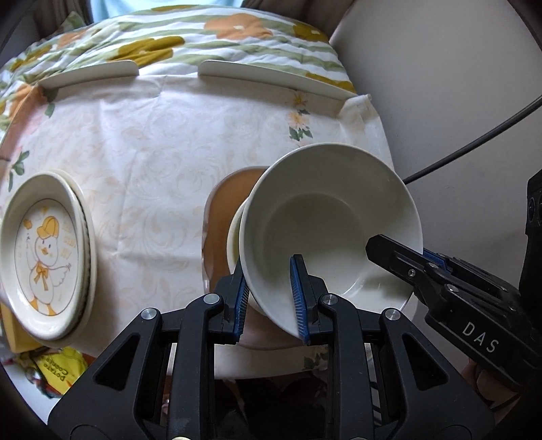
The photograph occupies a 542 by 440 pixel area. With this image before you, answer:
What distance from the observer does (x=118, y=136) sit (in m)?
0.20

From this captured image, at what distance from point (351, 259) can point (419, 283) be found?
54mm

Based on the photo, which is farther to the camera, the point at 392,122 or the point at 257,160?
the point at 392,122

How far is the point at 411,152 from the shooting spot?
0.57m

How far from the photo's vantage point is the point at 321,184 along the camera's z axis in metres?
0.13

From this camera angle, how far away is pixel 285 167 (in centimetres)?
10.4

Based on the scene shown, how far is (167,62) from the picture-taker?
0.46m

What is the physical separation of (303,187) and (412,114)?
2.291 feet

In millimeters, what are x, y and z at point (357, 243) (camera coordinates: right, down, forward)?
(59, 25, 132)

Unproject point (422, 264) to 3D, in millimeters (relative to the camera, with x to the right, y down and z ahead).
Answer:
(80, 30, 87)

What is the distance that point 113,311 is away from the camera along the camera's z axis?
141mm

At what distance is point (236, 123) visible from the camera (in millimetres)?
248

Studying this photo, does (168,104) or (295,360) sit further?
(168,104)

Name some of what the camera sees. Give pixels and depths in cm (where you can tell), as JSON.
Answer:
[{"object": "yellow snack bag", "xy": [57, 370]}, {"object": "black cable", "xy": [474, 145]}, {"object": "floral cloth", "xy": [152, 135], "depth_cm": 21.2}, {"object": "tan plate", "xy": [223, 216], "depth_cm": 14.6}, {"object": "duck-print plate", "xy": [44, 250]}]

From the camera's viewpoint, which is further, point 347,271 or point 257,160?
point 257,160

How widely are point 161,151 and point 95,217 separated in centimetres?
10.7

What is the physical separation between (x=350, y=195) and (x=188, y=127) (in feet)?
0.67

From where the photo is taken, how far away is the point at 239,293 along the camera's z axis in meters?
0.08
